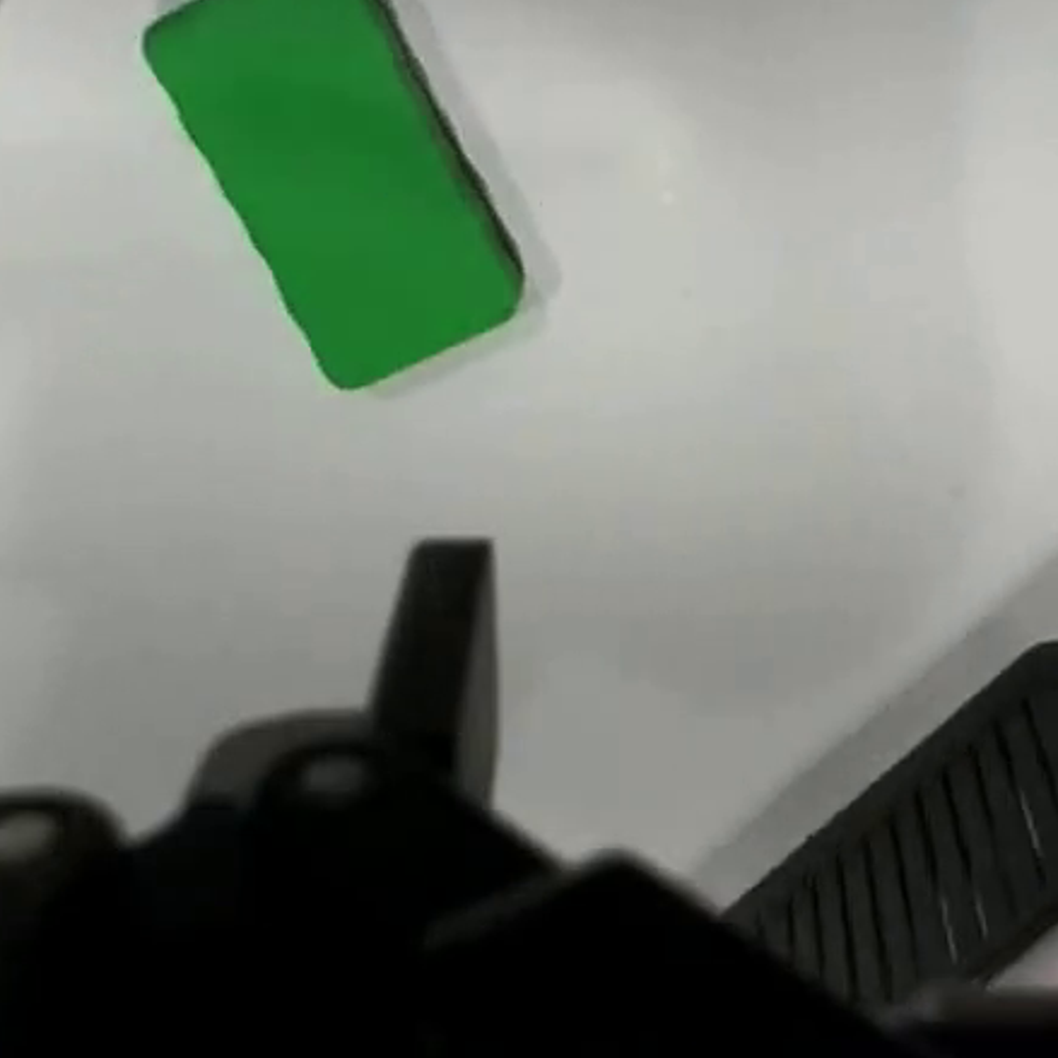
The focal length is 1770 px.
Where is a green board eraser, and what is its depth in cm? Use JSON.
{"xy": [283, 63], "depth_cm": 42.7}
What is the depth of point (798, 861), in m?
0.516
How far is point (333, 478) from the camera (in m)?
0.486
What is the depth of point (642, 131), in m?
0.453
